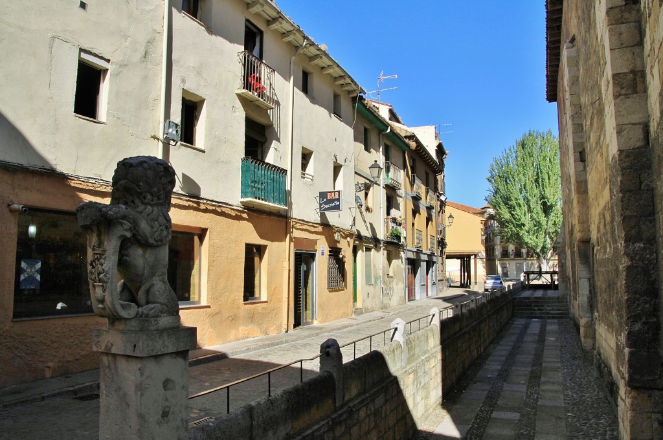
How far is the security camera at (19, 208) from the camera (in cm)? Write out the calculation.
Endpoints: (7, 206), (28, 210)
Physical size ≈ 32.2 cm
Apparent size = √((28 - 7)² + (210 - 206)²) = 21 px
Focal length ≈ 480 px
Depth = focal length × physical size / apparent size = 480 × 32.2 / 21 = 736.0 cm
